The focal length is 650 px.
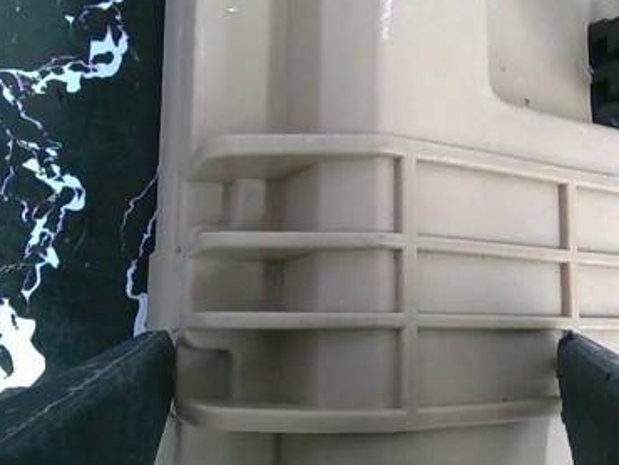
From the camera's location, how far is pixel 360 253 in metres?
0.135

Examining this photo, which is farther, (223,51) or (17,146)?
(17,146)

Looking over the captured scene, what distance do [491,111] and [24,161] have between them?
0.777 ft

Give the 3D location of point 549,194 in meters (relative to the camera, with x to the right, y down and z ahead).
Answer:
(0.057, -0.009, 0.152)

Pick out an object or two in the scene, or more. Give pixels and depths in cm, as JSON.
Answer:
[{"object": "box", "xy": [469, 260], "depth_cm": 14.1}]

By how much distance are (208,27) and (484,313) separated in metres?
0.090

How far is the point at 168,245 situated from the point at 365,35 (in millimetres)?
66

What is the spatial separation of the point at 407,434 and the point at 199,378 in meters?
0.046

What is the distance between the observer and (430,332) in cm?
13.5

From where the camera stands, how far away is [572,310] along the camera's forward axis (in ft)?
0.485

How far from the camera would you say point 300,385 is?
0.136m

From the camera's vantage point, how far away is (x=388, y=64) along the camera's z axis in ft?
0.463

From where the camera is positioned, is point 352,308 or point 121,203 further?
point 121,203

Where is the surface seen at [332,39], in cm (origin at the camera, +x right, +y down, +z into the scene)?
(0.5, -4.2, 14.5)

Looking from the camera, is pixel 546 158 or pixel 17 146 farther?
pixel 17 146

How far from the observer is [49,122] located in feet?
1.047

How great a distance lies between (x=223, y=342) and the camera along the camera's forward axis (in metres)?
0.141

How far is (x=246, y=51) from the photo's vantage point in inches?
6.11
